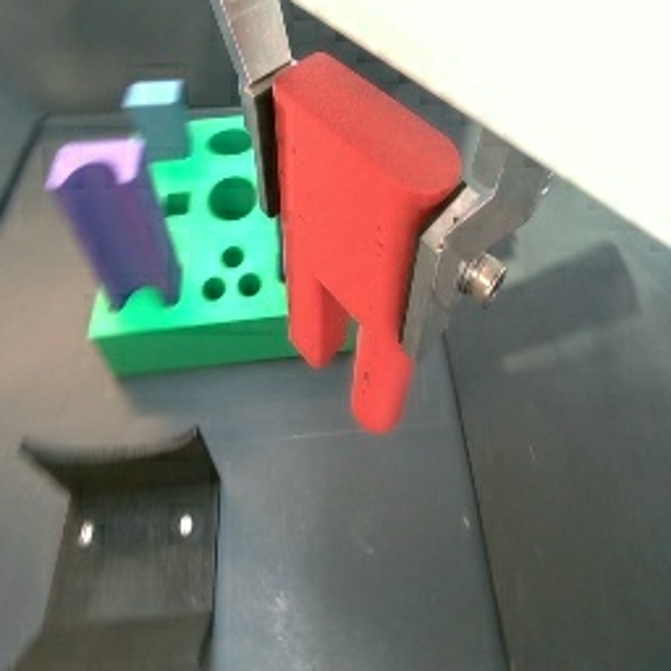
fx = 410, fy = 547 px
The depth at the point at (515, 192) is 9.6 cm.
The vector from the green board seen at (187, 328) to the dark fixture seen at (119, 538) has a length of 13.3 cm.
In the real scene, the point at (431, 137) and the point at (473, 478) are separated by 26.8 cm, point to point.
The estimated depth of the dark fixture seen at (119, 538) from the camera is 31.1 cm.
